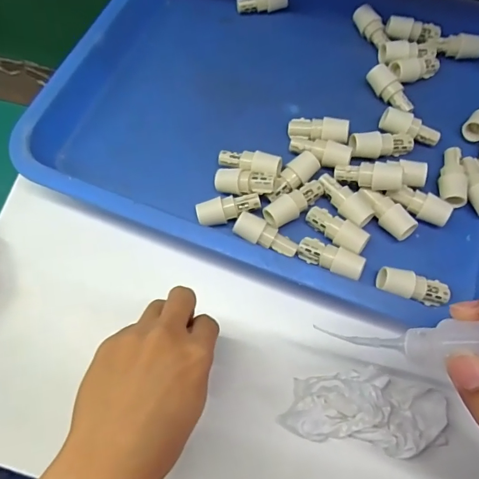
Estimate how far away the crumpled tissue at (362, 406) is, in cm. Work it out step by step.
Edge pixels: (293, 393), (447, 424)
True size ≈ 11.7 cm
Size in pixels = sqrt((447 - 293)^2 + (424 - 393)^2) = 157 px
Focal length ≈ 430 px
Distance from the camera = focal length * true size / size in pixels = 430 * 11.7 / 157 = 32.0 cm
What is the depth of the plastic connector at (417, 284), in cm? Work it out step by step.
Edge pixels: (377, 274), (450, 299)
True size ≈ 6.1 cm
Size in pixels = sqrt((450 - 377)^2 + (299 - 274)^2) = 77 px
Distance from the camera = focal length * true size / size in pixels = 430 * 6.1 / 77 = 34.1 cm
